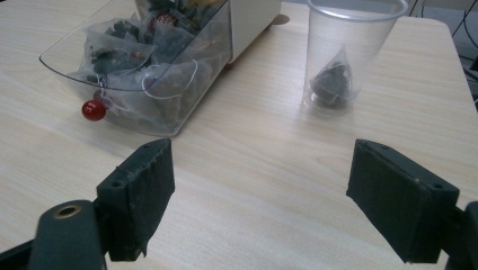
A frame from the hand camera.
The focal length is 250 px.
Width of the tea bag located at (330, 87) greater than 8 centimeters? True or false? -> False
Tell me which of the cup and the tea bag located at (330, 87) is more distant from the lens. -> tea bag
